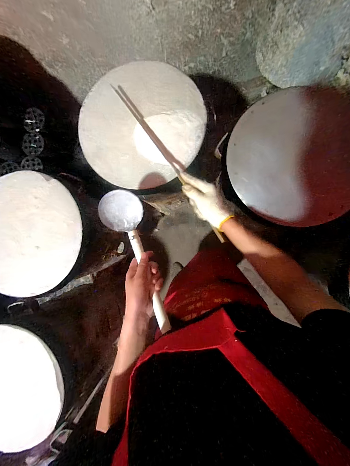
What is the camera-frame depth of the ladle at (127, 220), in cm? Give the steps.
Edge pixels: (100, 199), (170, 328)
Physical size across the line of sight ≈ 31.3 cm
Apparent size = √((170 - 100)² + (328 - 199)²) = 147 px
Focal length ≈ 190 px
Distance = focal length · physical size / apparent size = 190 · 31.3 / 147 = 40.5 cm
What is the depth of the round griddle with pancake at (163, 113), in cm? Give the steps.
Edge pixels: (77, 125), (206, 125)
Physical size across the line of sight ≈ 36.1 cm
Apparent size = 206 - 77 = 129 px
Distance = focal length · physical size / apparent size = 190 · 36.1 / 129 = 53.2 cm
